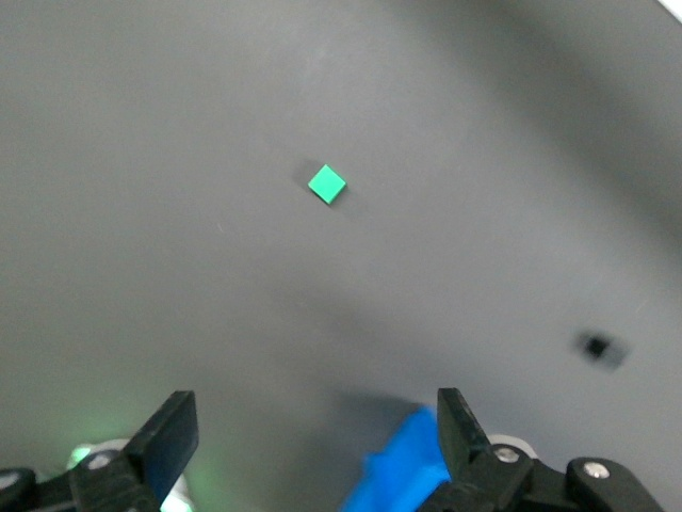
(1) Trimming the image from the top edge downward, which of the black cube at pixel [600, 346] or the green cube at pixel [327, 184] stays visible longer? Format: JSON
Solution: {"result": "the black cube"}
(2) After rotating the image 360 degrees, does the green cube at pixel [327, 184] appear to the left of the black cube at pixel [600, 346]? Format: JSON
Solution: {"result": "yes"}
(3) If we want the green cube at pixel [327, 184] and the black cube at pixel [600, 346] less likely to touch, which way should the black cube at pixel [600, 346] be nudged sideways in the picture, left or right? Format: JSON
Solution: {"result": "right"}
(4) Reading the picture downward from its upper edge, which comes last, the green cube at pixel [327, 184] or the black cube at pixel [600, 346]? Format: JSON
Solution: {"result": "the black cube"}
